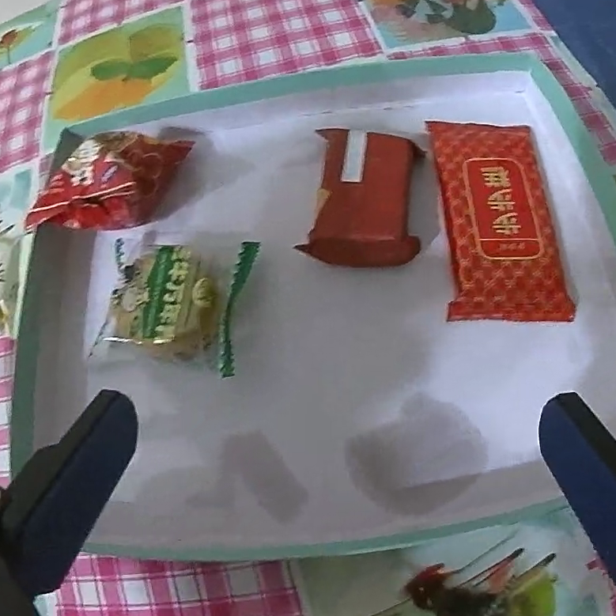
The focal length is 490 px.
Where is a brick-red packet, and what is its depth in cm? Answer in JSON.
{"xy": [365, 205], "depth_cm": 21.7}
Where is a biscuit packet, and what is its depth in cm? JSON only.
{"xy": [168, 304], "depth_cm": 20.5}
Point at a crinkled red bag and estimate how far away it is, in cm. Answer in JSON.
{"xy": [108, 181], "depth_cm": 21.5}
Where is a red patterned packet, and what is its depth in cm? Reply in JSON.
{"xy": [504, 221], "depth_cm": 22.3}
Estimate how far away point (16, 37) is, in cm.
35.5
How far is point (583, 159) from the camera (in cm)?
23.0
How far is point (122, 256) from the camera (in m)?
0.244
